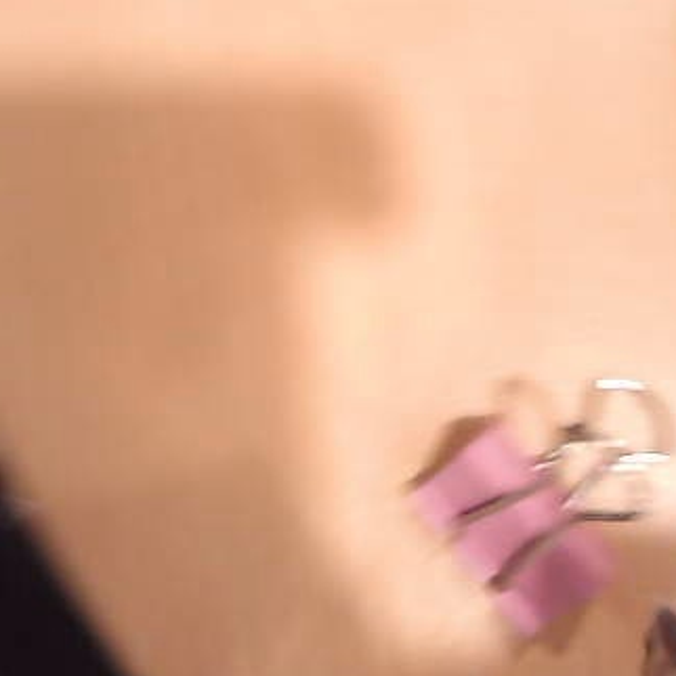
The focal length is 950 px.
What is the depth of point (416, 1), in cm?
15.8
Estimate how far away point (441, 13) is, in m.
0.157
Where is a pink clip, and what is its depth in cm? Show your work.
Location: (546, 561)
Endpoints: (453, 459), (578, 606)
Size in pixels = sqrt((578 - 453)^2 + (606 - 459)^2) = 193 px
Actual size: about 2.7 cm
Depth = focal length * actual size / size in pixels = 950 * 2.7 / 193 = 13.3 cm
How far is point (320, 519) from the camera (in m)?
0.144
